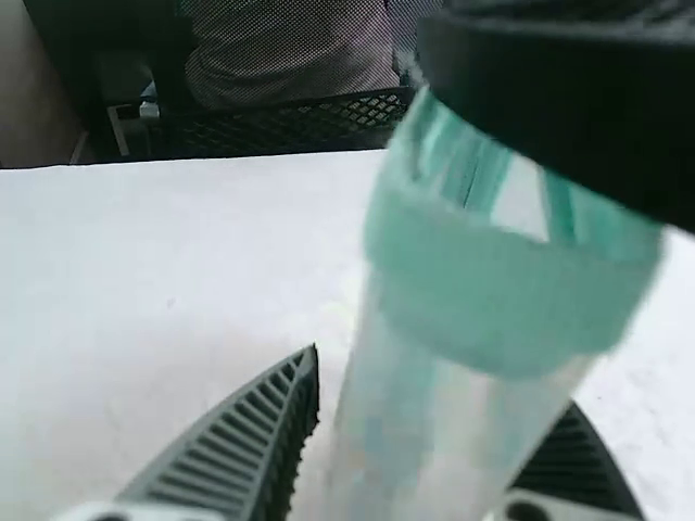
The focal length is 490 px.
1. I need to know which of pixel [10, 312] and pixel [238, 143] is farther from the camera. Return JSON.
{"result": "pixel [238, 143]"}
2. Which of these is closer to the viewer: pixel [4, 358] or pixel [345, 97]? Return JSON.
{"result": "pixel [4, 358]"}
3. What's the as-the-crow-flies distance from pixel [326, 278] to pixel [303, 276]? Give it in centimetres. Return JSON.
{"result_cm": 1.7}
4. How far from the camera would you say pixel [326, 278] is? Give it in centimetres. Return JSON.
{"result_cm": 36.5}
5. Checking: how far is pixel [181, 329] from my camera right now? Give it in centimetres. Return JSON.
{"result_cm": 32.1}
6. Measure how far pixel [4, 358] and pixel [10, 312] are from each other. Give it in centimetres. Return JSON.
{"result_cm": 4.1}
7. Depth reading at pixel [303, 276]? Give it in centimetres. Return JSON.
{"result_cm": 36.5}
